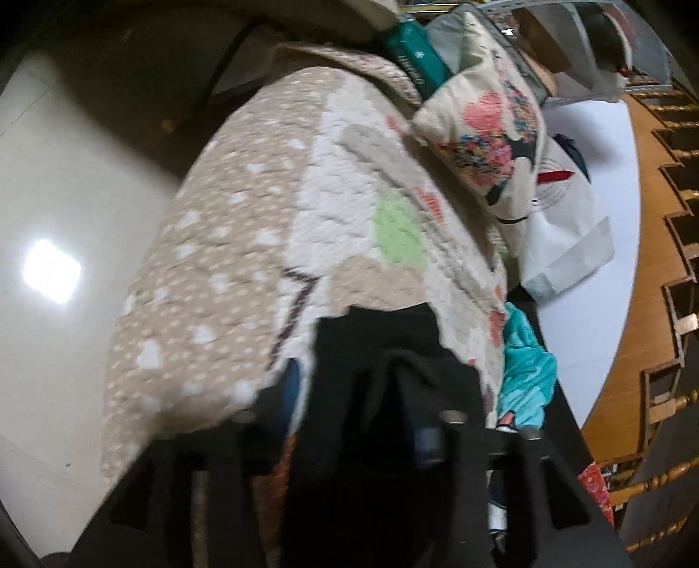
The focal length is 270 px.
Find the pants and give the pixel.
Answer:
(375, 349)

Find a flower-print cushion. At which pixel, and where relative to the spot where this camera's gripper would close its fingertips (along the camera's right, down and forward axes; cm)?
(489, 130), offset (19.3, -26.0, 15.4)

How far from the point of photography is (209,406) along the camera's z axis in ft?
0.378

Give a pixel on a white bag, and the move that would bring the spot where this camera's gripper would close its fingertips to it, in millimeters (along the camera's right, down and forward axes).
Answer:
[563, 244], offset (555, -163, 393)

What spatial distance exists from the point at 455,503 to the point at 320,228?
0.168 m

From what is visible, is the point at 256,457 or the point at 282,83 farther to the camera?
the point at 282,83

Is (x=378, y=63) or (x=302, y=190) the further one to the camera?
(x=378, y=63)

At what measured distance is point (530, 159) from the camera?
35.2 cm

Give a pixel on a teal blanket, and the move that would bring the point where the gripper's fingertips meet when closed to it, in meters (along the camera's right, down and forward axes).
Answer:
[524,375], offset (0.393, 0.148, 0.360)

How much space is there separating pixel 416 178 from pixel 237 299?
0.885 feet

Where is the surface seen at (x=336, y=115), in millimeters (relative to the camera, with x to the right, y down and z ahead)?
(-13, -175, 222)

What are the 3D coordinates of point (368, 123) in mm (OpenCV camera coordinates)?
(22, -189, 255)

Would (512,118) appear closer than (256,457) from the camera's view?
No

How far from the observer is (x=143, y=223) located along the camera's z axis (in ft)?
1.155

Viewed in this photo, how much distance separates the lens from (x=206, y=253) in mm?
140

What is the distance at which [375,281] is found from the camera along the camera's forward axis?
0.202 meters

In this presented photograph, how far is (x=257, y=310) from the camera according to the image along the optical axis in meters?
0.141

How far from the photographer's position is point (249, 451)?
2.55 inches

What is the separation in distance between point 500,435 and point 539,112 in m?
0.635

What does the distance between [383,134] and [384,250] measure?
15.7cm

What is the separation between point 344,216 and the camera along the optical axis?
0.195m
